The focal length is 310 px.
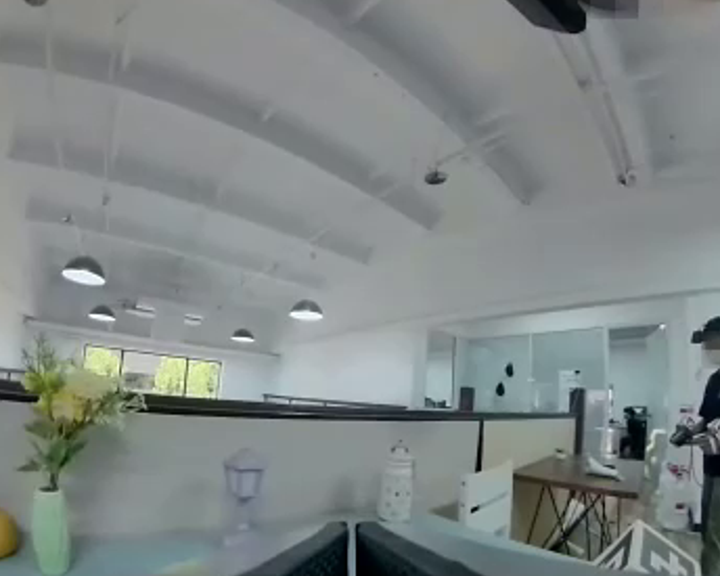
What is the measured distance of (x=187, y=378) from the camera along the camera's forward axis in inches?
183.47

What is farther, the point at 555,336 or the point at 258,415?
the point at 555,336

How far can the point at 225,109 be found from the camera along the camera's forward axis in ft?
9.42

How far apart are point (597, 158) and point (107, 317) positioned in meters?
7.06

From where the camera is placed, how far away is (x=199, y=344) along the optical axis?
5.14m

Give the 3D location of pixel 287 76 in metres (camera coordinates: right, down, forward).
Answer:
(-0.603, -1.902, 2.644)

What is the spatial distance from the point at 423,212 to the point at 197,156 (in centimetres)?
298.5

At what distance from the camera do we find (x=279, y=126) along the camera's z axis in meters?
3.24

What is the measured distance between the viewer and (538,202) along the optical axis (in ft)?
12.21

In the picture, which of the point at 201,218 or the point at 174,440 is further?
the point at 201,218

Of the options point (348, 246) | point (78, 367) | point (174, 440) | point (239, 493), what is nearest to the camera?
point (78, 367)

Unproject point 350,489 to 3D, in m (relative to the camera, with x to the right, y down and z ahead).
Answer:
(-0.021, 0.510, 0.695)

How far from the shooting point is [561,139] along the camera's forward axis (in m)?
2.86

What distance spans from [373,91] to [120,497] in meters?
3.26

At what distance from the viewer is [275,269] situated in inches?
218.50

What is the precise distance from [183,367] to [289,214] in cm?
302.2

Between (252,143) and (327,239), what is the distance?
201.7 cm

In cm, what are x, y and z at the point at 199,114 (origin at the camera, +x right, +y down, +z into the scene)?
(-143.9, -168.7, 270.6)

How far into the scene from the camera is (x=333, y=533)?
0.08 m

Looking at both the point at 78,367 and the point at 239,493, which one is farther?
the point at 239,493

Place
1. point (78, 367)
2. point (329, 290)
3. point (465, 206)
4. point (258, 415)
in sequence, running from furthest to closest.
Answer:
1. point (329, 290)
2. point (465, 206)
3. point (258, 415)
4. point (78, 367)

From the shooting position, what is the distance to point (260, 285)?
229.54 inches

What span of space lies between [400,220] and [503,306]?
1888mm
